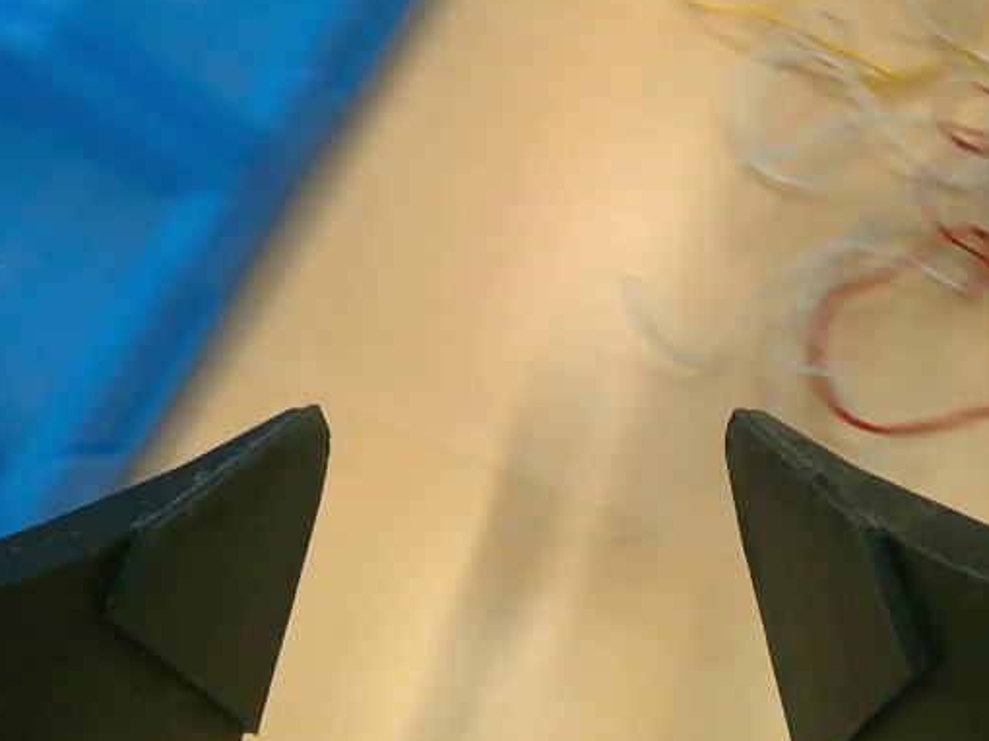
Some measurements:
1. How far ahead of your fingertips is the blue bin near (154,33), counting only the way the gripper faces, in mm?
229 millimeters.
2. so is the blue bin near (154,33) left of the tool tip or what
Yes.
